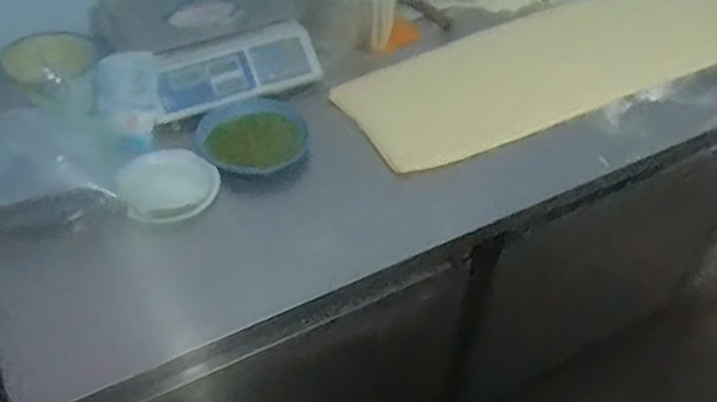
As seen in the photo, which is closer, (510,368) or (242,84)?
(242,84)

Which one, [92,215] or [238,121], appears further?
[238,121]

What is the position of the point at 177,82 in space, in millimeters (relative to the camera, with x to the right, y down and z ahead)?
(-322, -211, 1286)

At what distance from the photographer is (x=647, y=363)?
2.017m

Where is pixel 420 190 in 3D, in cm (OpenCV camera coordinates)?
(10.2, -1.7, 121.5)

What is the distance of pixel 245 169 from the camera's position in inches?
48.18

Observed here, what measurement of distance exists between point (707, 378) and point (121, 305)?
1.559 metres

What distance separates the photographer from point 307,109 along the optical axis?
4.482ft

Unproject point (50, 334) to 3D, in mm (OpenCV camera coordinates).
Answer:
(-496, 216, 1169)

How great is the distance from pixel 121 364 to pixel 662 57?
1.174m

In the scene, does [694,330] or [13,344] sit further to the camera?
[694,330]

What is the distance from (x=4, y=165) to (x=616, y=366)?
1.644m

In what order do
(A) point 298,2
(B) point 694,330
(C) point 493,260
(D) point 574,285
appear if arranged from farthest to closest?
(B) point 694,330 → (D) point 574,285 → (A) point 298,2 → (C) point 493,260

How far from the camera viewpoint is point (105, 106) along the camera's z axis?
48.62 inches

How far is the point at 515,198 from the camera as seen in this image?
1.195 metres

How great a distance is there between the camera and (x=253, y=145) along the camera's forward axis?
4.095 feet

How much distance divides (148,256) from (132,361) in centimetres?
18.2

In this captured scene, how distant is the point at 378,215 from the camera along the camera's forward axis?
3.909 ft

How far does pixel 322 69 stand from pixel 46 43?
530 millimetres

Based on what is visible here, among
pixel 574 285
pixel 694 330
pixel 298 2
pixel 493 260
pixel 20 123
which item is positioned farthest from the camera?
pixel 694 330

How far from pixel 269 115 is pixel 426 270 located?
393 mm

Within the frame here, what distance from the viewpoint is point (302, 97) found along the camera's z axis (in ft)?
4.515

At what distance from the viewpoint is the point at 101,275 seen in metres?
1.162
